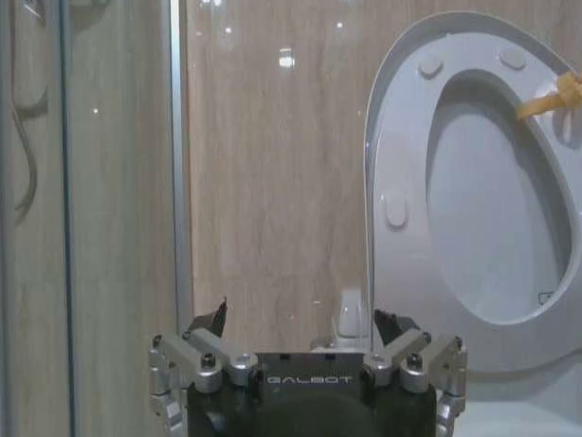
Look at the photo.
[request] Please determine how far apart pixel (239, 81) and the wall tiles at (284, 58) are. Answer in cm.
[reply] 12.4
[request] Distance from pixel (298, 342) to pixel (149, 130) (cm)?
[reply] 49.8
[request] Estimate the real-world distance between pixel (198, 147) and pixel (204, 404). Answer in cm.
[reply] 71.4
